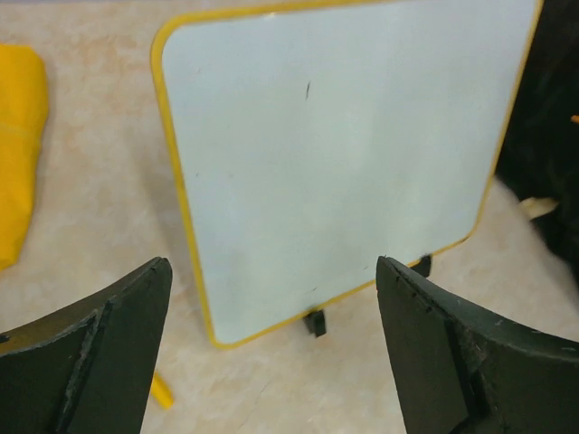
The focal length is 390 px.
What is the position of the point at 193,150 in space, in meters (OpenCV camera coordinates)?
(-0.062, -0.043, 0.249)

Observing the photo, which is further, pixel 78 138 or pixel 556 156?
pixel 556 156

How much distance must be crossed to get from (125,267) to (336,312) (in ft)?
0.740

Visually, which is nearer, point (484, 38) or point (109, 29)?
point (484, 38)

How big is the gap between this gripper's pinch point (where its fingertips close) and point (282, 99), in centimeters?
15.3

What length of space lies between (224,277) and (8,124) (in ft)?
0.882

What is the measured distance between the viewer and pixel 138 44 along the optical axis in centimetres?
51.1

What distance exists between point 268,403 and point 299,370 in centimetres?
4.5

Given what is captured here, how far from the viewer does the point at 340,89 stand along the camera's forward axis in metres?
0.287

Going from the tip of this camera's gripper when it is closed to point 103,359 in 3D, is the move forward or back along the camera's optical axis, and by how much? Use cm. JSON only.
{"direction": "back", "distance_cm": 6.2}

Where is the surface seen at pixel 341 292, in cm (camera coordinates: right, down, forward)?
(5.3, 7.8, 40.7)

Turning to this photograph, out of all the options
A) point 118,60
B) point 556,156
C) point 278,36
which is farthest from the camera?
point 556,156

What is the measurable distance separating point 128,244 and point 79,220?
0.055 meters

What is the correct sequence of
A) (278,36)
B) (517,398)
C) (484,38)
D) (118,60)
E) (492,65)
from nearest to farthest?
(517,398) → (278,36) → (484,38) → (492,65) → (118,60)

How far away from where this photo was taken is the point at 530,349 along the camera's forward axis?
0.068 meters

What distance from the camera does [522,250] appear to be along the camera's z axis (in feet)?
1.819

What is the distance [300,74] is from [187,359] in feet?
0.887

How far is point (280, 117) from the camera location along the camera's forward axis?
27.2cm

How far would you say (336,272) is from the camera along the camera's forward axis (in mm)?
389

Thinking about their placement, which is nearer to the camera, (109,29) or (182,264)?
(182,264)

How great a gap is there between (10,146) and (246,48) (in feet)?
0.911

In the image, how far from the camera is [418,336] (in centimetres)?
10.8

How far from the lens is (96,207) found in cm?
39.7

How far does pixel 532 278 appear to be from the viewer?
539mm

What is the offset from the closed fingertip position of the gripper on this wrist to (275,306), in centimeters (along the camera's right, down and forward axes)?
(-0.7, 6.5, 21.5)

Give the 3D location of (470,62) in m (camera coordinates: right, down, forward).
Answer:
(0.157, -0.134, 0.343)

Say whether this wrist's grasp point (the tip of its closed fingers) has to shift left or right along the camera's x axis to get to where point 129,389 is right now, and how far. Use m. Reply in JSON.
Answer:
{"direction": "left", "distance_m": 0.037}
